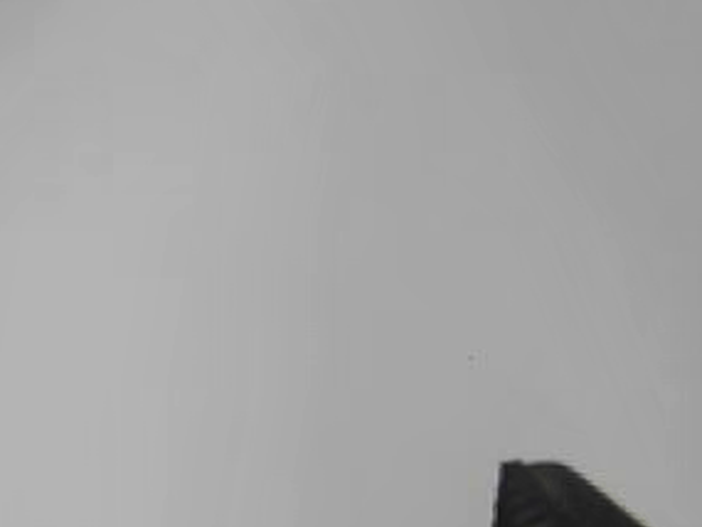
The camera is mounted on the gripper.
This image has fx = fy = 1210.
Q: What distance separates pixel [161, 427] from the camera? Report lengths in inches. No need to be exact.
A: 15 inches
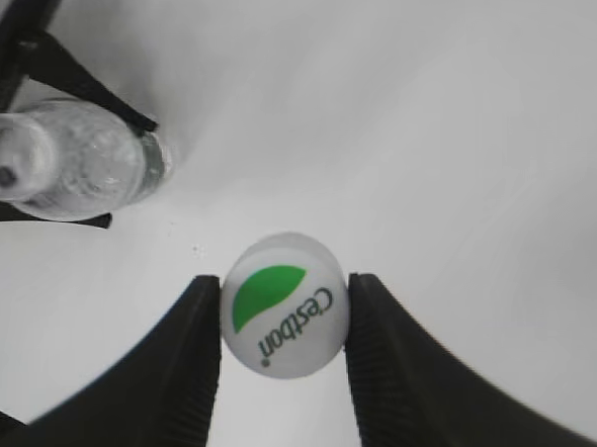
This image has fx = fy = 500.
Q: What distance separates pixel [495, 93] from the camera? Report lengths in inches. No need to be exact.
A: 13 inches
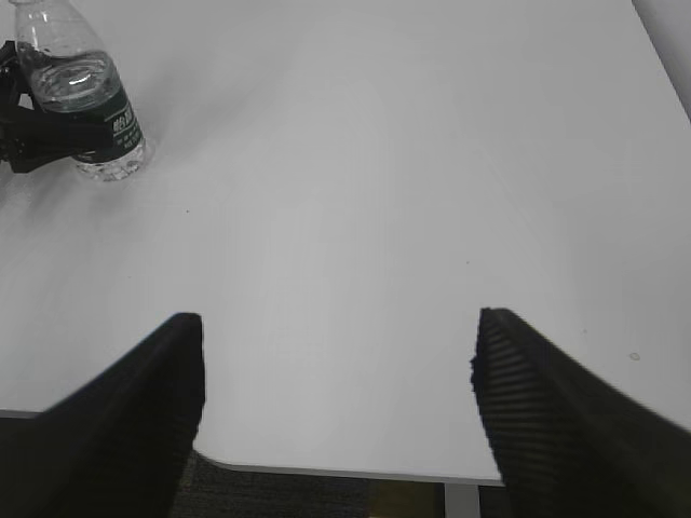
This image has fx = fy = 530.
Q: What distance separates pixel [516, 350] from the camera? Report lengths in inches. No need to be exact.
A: 4 inches
